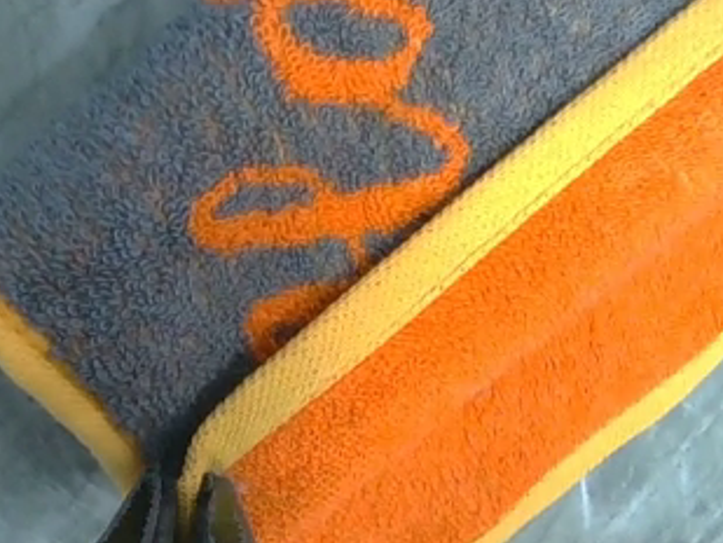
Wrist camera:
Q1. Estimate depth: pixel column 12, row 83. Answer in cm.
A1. 12.6 cm

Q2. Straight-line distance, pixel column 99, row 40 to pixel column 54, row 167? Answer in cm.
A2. 1.9 cm

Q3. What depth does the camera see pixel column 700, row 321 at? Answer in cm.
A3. 19.3 cm

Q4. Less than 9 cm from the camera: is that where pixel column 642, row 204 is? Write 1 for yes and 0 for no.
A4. 0

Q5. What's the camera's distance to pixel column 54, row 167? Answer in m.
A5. 0.129 m

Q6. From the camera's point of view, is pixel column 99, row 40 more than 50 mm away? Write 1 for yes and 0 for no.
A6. 1

